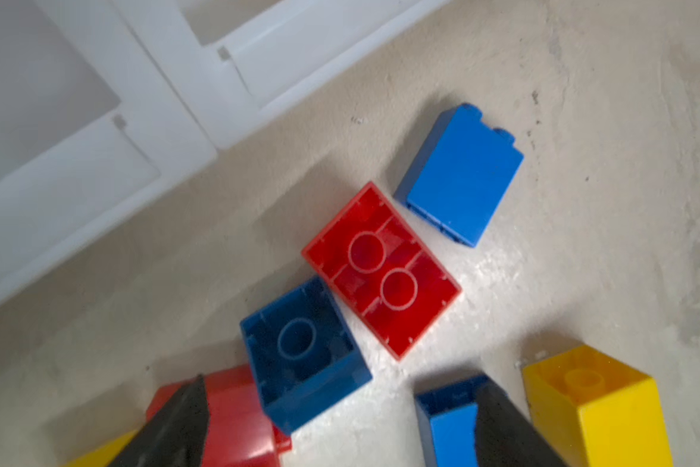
[request] If something were placed exactly halfway between the yellow brick at (594, 402) and the blue lego at (308, 364), would it appear to the left of the yellow brick at (594, 402)?
[reply] Yes.
[request] Moving rightward in the image from the blue brick at (447, 407), is the gripper heading toward or away from the yellow brick at (594, 402)?
[reply] Toward.
[request] In the unaltered camera image, is the blue brick at (447, 407) to the left or right of the gripper?
[reply] Right.
